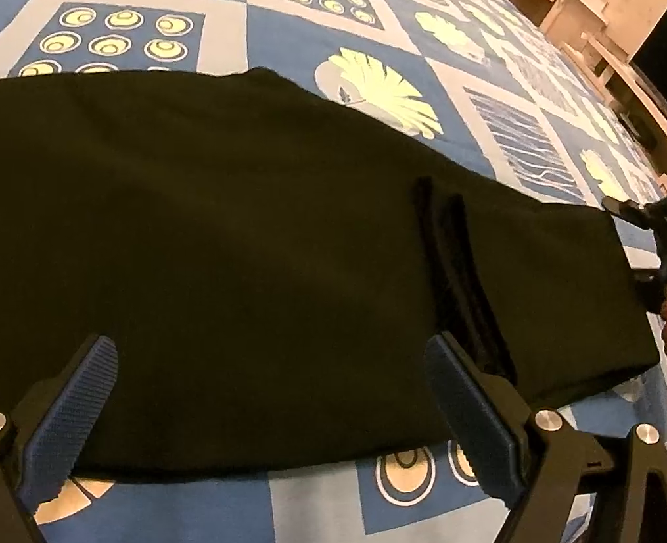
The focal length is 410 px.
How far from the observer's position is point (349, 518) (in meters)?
0.15

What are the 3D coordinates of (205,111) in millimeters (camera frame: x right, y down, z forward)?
(-71, -90, 207)

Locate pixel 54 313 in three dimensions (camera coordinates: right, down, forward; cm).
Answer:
(-10.6, 1.9, 12.8)

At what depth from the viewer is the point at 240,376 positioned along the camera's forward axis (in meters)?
0.16

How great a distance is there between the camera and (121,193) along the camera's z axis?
16.2cm

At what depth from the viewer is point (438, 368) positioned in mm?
107

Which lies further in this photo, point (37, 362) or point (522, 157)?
point (522, 157)

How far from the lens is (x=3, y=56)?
0.19 m

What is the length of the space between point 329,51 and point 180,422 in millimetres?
349

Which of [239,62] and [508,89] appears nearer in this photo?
[239,62]

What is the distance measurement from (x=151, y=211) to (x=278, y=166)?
3.03 inches

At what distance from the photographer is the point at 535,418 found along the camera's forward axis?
0.08m

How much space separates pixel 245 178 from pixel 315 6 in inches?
13.23

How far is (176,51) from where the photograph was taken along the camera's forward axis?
0.867 feet

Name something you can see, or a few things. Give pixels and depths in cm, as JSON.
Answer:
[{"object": "blue patterned bed", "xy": [163, 529], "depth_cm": 12.2}]

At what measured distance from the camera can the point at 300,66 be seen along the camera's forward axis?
31.3 cm

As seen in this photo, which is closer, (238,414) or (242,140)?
(238,414)

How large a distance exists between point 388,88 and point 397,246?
20.3 centimetres
